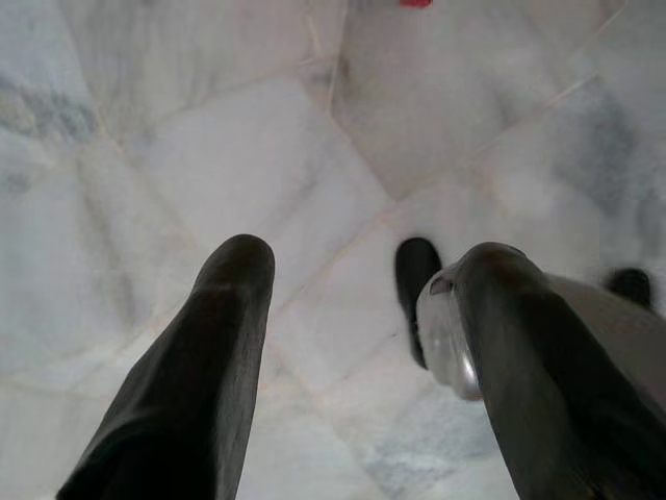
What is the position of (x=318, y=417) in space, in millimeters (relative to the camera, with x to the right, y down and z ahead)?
(-27, 259, 650)

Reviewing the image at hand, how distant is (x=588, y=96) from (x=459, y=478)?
597mm

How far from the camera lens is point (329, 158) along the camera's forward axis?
63.9 centimetres

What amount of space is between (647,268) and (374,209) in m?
0.405

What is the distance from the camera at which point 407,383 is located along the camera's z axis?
2.082ft

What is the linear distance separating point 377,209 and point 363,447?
0.364 meters

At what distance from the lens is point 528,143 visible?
61.4 centimetres

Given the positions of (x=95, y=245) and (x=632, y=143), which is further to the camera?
(x=95, y=245)

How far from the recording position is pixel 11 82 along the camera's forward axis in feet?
2.242

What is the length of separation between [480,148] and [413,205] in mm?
129

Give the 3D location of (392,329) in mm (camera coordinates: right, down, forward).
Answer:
(85, 121, 635)

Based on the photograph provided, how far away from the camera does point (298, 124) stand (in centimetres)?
64.2

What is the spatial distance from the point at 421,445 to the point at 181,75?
68.1cm

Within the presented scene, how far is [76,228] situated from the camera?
2.240 ft

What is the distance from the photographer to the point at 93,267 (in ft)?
2.240

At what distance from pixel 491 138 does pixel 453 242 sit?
0.163 meters

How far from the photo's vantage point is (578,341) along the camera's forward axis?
0.209 feet

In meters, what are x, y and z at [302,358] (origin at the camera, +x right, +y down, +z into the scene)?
(-0.053, 0.169, 0.650)

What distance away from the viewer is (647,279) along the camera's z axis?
1.973 ft

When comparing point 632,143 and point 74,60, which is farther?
point 74,60
